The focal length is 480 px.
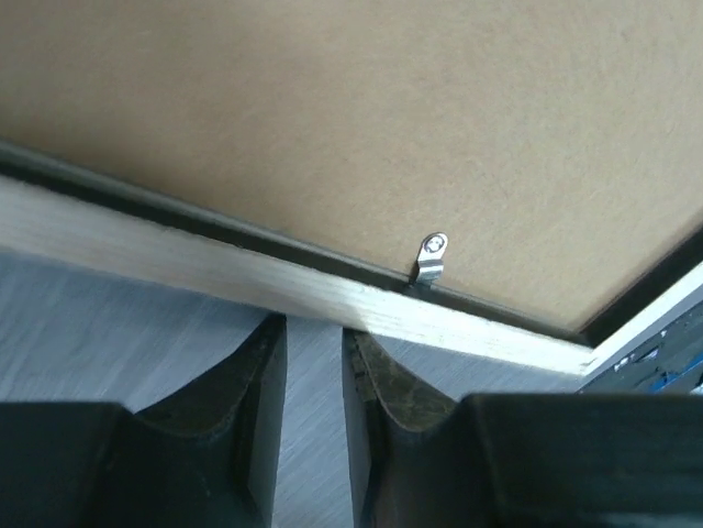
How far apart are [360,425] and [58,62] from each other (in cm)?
8.3

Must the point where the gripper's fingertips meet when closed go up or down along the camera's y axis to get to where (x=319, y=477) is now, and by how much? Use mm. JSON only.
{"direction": "down", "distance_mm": 87}

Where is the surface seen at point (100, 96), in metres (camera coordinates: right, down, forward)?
(-0.048, -0.032, 0.088)

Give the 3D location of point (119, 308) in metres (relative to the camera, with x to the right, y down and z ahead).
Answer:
(-0.062, 0.012, 0.121)

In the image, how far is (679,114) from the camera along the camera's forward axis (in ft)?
0.49

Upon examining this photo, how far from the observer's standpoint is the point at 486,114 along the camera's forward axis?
124 millimetres

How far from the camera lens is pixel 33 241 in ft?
0.32

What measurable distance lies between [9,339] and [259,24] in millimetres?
100

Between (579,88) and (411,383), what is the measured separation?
92 mm

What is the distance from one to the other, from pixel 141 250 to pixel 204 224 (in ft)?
0.05

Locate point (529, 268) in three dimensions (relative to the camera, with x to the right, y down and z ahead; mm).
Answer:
(65, 2, 179)

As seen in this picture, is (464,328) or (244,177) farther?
(464,328)

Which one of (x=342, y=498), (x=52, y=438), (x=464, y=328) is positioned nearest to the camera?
(x=52, y=438)

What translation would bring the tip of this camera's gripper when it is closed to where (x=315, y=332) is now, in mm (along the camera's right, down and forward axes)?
(0, 4, 9)

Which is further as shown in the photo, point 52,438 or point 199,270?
point 199,270

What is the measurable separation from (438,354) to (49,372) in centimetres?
13.9

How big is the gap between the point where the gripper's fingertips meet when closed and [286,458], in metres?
0.09

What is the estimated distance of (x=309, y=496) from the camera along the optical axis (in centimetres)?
24.4

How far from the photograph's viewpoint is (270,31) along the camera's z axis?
0.295ft

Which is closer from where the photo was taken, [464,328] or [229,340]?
[229,340]

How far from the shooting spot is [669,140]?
6.14 inches

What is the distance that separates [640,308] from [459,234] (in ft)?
0.38

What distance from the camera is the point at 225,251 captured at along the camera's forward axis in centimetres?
11.7

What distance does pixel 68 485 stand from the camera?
0.03 meters

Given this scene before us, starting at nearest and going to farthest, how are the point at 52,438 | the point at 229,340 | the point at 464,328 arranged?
1. the point at 52,438
2. the point at 229,340
3. the point at 464,328

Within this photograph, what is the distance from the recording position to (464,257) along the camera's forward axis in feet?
0.53

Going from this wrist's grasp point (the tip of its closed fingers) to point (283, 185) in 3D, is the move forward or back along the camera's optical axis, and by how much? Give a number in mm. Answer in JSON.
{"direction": "back", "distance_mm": 32}
